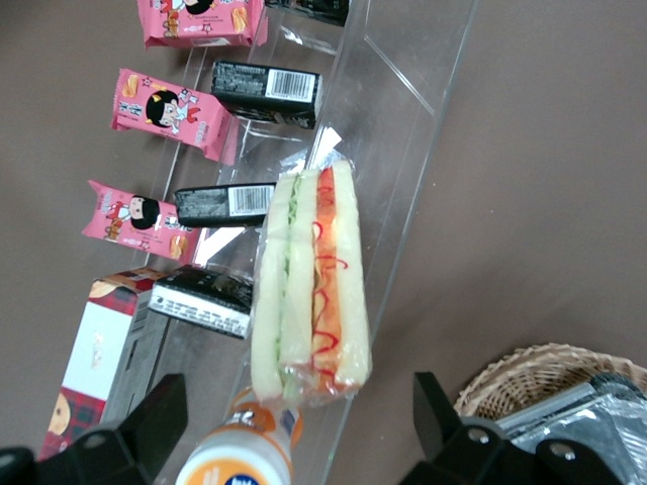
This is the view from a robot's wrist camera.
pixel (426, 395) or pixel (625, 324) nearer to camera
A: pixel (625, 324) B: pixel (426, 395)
B
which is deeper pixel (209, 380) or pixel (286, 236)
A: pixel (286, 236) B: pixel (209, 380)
B
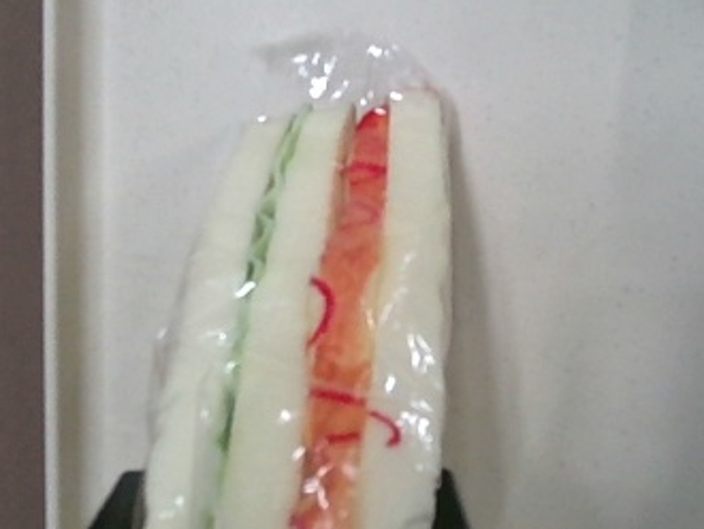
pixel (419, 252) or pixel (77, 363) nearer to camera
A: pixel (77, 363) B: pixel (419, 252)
B
